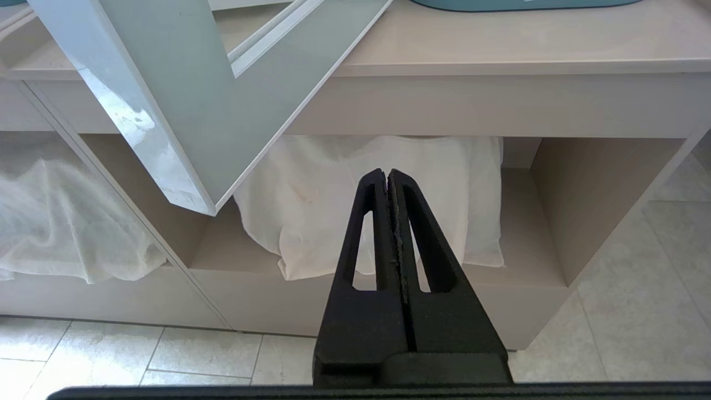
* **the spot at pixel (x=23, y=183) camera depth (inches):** 30.5
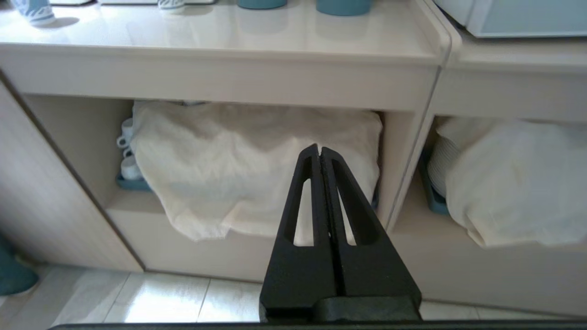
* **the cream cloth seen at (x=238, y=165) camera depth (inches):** 32.3
